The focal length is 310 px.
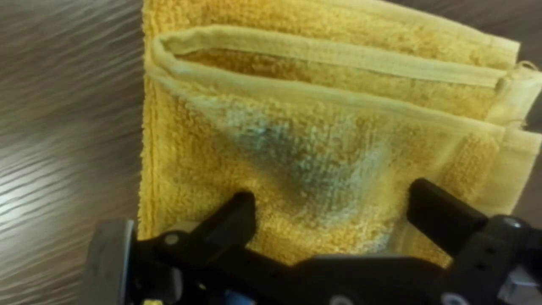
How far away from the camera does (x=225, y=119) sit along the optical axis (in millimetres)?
121

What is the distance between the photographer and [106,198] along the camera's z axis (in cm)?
14.0

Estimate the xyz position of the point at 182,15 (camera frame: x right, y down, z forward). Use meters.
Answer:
(-0.034, -0.052, 0.117)

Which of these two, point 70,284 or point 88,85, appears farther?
point 70,284

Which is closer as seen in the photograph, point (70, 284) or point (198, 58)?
point (198, 58)

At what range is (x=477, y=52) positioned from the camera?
0.438ft

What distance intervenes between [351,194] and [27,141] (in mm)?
137

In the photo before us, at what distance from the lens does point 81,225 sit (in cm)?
14.2

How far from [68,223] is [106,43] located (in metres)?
0.082

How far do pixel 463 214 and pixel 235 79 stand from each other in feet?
0.326

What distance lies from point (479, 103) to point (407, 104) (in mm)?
36

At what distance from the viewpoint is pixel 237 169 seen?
5.27 inches

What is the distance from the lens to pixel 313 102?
12.3cm

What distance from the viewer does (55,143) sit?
0.126m

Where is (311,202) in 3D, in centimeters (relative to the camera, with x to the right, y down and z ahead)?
(1.9, 2.2, 14.1)

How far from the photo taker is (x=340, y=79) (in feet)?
0.420
